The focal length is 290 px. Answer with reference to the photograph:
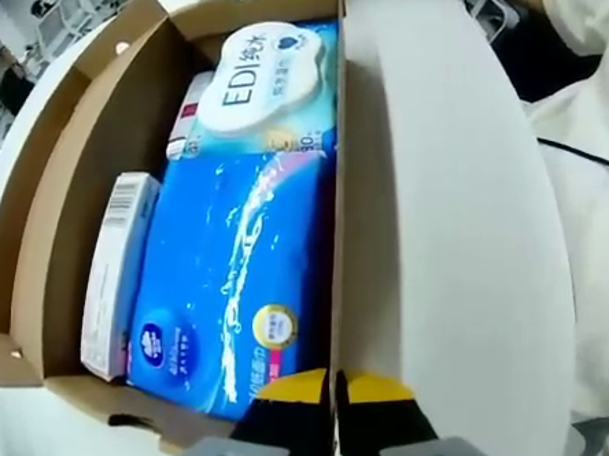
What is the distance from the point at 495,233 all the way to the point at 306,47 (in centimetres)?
17.6

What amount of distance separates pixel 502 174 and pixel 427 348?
5.46 inches

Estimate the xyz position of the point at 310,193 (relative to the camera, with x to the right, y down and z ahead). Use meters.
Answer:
(0.003, -0.016, 0.133)

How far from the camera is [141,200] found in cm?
14.4

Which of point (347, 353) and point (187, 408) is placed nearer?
point (187, 408)

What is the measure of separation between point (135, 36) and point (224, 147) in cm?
19.6

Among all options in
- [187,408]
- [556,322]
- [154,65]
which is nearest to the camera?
[187,408]

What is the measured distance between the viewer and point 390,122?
0.207 m

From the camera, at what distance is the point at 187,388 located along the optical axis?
10.9cm

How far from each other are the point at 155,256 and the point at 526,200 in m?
0.244

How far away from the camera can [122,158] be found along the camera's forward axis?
6.53 inches

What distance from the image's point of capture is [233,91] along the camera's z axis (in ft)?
0.514

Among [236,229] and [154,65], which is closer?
[236,229]

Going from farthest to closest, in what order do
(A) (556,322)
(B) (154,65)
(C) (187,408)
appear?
(B) (154,65) → (A) (556,322) → (C) (187,408)

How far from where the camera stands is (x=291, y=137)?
14.9 cm

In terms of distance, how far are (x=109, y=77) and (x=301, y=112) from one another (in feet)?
0.592

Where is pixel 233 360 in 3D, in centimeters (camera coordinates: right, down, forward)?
(-3.0, 5.5, 11.0)

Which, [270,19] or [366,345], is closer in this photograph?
[366,345]

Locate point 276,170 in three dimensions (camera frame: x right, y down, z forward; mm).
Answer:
(-14, -28, 139)

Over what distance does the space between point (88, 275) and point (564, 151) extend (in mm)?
371

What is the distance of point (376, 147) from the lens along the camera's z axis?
0.200 m

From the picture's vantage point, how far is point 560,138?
7.01 inches

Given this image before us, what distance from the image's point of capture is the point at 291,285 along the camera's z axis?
11.9cm
